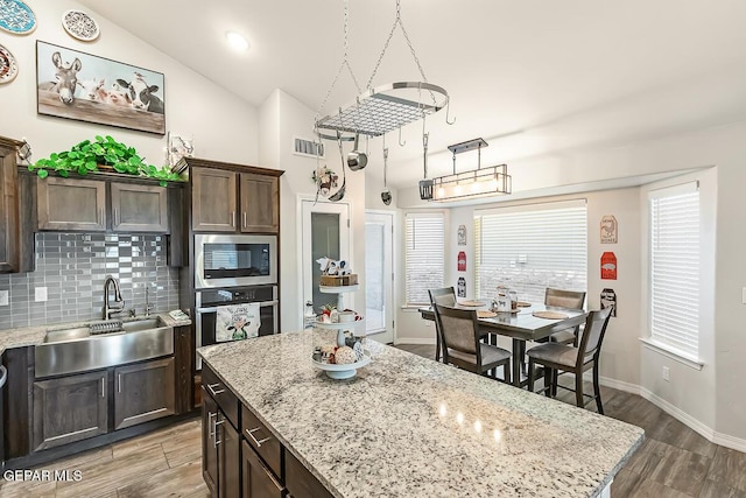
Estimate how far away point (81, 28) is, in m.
3.28
